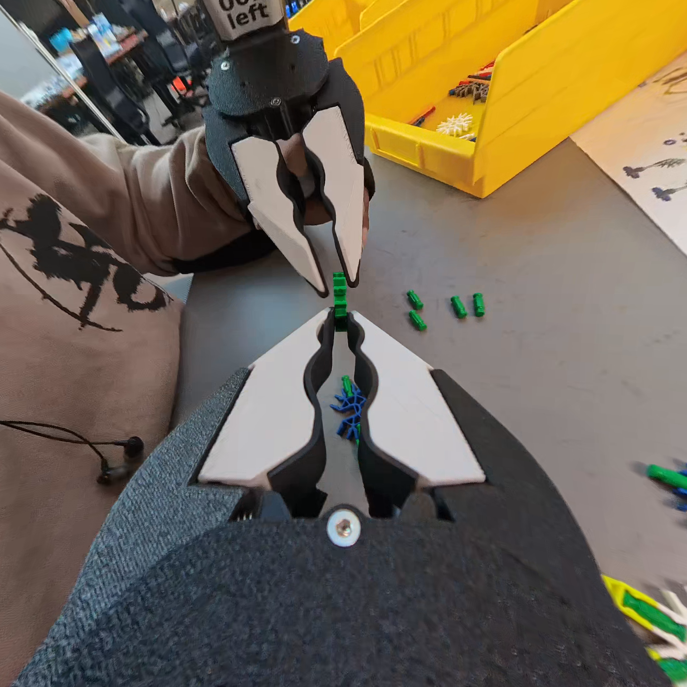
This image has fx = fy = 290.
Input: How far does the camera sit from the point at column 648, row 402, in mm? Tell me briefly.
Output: That's 144 mm.
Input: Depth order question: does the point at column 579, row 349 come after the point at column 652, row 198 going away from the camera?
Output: no
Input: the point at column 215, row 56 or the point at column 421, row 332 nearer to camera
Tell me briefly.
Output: Going with the point at column 421, row 332.
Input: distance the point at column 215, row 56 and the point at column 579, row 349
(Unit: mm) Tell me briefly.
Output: It comes to 4613 mm.
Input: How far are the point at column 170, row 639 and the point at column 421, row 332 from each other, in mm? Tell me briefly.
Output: Looks like 195 mm.
